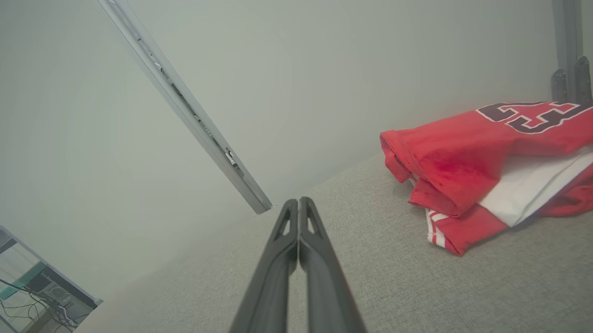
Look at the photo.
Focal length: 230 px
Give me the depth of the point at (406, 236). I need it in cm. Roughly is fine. 25 centimetres
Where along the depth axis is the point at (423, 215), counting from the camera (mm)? 259 millimetres
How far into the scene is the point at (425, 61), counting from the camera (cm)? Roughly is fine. 61 centimetres
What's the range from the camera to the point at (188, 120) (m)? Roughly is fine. 0.71 metres
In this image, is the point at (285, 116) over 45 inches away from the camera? No
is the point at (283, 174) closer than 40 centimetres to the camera No
